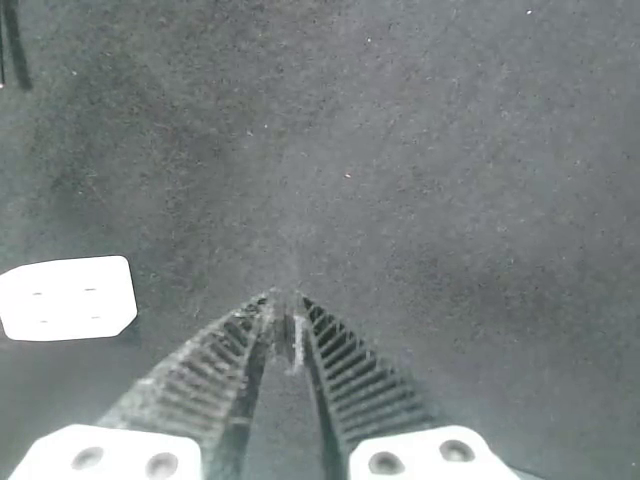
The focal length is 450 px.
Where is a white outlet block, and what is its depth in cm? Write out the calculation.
Position in the image: (65, 296)
Opposite edges: (64, 260), (70, 339)
Apparent size = sqrt((70 - 64)^2 + (339 - 260)^2) = 79 px
Actual size ≈ 3.7 cm
Distance = focal length * actual size / apparent size = 450 * 3.7 / 79 = 21.1 cm
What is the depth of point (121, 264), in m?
0.198
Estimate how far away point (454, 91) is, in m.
0.178
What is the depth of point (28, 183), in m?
0.192
